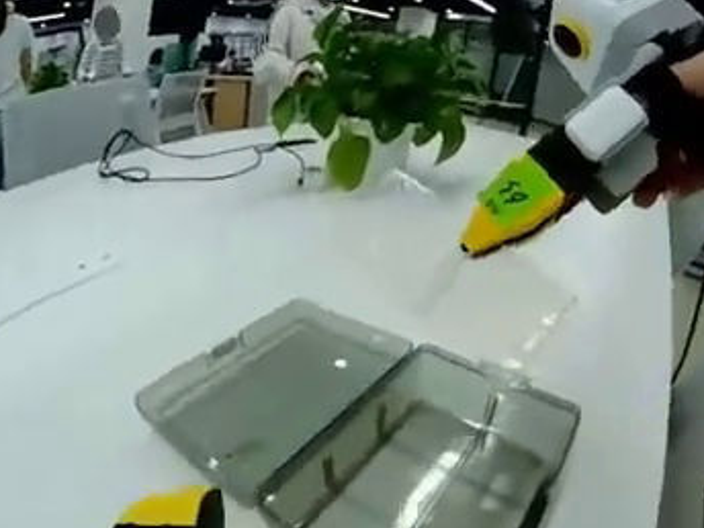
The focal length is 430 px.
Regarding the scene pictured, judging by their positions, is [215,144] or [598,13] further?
[215,144]

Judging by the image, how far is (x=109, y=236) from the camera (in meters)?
0.538

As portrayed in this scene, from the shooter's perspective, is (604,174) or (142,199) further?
(142,199)

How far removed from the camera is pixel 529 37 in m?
1.832

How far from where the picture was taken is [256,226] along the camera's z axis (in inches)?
22.76

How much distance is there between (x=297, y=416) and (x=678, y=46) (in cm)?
29.7

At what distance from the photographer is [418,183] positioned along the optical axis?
0.811 metres

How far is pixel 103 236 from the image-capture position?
53.6cm

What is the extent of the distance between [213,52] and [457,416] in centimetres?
543.6

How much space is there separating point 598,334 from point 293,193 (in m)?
0.518

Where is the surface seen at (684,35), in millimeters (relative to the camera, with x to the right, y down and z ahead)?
(157, -125, 148)

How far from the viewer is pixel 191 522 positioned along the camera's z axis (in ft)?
0.253

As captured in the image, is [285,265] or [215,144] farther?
[215,144]

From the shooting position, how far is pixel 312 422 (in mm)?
245

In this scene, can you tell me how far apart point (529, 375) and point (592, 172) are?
21.8cm

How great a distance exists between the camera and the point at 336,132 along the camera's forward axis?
2.199 feet

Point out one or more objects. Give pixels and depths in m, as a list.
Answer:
- box (412, 479): 0.234 m
- pale divider (500, 295): 0.443 m

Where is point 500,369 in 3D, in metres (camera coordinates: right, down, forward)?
(0.121, 0.087, 0.332)
